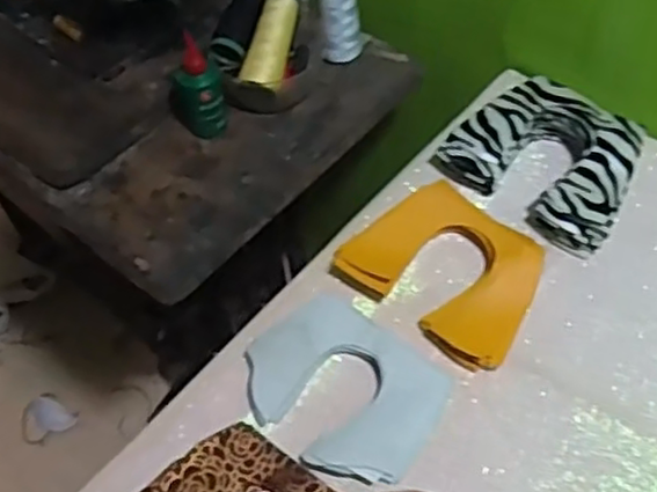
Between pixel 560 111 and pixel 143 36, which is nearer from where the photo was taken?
pixel 560 111

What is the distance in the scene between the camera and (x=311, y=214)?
1218mm

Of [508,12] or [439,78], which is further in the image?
[439,78]

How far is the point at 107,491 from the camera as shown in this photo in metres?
0.603

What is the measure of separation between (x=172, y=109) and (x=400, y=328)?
362mm

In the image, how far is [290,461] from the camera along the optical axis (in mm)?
603

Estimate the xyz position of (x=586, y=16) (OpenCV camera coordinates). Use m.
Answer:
(0.248, -0.221, 0.748)

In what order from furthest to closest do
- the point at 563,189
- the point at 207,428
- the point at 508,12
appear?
the point at 508,12, the point at 563,189, the point at 207,428

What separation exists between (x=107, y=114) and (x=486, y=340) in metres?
0.453

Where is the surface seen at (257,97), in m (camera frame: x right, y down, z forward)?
(-0.073, -0.154, 0.812)

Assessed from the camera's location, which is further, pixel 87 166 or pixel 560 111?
pixel 87 166

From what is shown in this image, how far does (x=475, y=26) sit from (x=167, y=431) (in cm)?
52.4

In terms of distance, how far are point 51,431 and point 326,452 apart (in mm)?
1016

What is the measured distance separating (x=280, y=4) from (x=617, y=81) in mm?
353

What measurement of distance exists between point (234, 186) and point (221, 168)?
0.086ft

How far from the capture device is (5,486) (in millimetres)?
1424

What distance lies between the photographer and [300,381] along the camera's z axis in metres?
0.638

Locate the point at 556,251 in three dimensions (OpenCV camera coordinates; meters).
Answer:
(0.201, 0.004, 0.700)

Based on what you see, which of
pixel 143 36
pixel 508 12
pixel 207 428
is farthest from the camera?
pixel 143 36

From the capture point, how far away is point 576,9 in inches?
29.56

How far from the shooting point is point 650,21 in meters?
0.704

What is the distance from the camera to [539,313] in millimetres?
668

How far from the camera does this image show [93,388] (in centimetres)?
149.5
